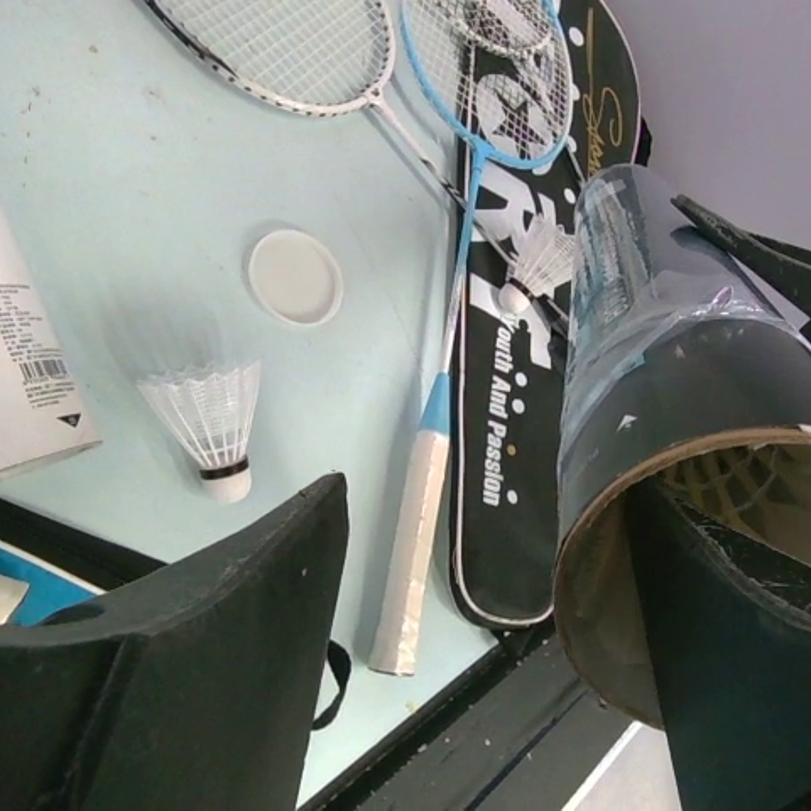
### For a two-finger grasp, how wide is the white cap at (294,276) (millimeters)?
66 mm

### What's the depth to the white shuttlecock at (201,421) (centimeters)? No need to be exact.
34 cm

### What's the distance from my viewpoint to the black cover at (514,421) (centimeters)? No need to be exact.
54 cm

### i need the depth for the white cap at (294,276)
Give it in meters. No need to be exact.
0.44 m

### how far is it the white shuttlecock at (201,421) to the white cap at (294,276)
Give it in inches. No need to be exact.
5 in

